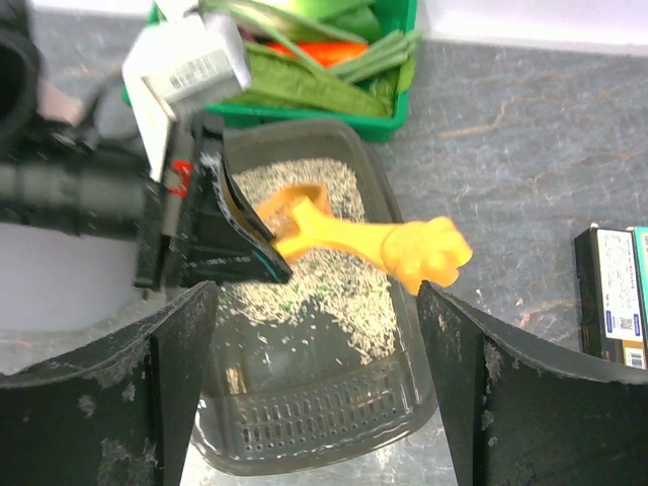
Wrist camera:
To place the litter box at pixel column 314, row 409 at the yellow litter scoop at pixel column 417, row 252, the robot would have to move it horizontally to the right in the image.
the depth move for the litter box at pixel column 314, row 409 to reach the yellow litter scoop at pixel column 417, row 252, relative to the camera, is closer
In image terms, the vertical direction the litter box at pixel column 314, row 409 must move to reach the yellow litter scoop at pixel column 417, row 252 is up.
